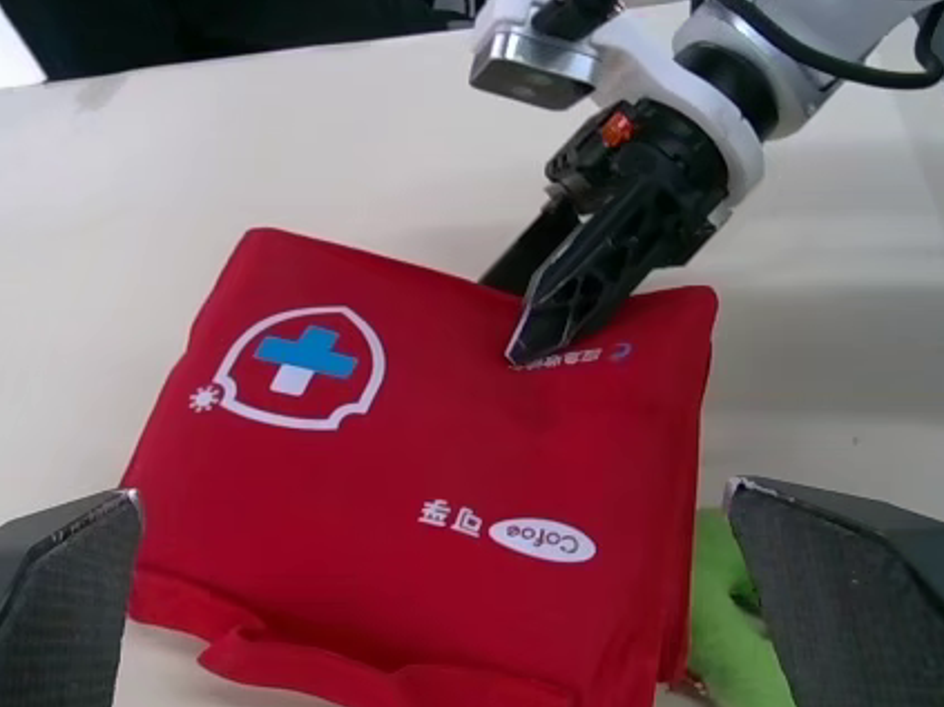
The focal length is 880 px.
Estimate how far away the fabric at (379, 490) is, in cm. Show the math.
Actual size ≈ 17.0 cm
Endpoints: (135, 457), (690, 532)
Apparent size = sqrt((690 - 135)^2 + (532 - 457)^2) = 560 px
Depth = focal length * actual size / apparent size = 880 * 17.0 / 560 = 26.7 cm
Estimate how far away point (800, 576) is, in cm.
8.9
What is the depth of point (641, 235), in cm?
28.6
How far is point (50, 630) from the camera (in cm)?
7.5
